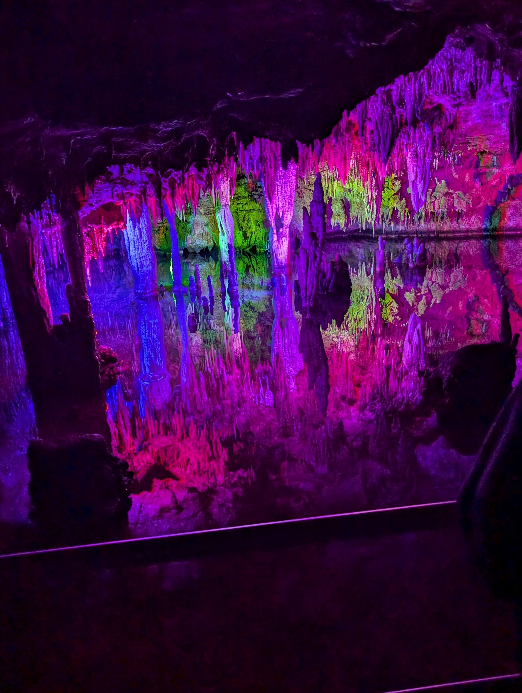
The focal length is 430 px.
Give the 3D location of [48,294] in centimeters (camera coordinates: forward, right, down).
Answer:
(214, -106, -26)

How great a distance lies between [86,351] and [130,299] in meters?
3.90

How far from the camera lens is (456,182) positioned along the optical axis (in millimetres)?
8208

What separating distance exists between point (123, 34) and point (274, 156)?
1421 millimetres

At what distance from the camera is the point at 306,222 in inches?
219

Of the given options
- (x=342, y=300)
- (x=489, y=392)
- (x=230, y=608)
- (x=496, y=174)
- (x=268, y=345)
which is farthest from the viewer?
(x=496, y=174)

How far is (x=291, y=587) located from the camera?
3.66 ft

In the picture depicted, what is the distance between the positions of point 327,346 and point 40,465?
1918mm

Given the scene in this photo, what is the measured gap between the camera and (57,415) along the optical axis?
2.10 metres

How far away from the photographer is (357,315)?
3.92 metres

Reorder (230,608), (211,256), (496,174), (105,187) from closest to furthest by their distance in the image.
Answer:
1. (230,608)
2. (105,187)
3. (496,174)
4. (211,256)

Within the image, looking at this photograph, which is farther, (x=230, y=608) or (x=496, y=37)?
(x=496, y=37)

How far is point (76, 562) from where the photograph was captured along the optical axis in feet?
4.00

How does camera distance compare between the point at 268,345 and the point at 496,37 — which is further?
the point at 268,345

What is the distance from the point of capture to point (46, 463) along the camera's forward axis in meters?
1.68

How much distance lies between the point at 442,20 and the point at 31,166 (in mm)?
1556

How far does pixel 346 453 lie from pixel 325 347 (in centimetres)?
139

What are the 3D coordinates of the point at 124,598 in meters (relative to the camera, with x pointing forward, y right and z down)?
(1.13, -0.35, 0.64)

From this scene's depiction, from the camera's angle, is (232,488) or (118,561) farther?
(232,488)

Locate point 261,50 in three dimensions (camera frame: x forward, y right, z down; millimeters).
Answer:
(1415, 3, -1007)

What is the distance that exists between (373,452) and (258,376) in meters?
1.02

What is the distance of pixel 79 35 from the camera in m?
1.33

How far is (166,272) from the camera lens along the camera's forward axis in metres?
7.84
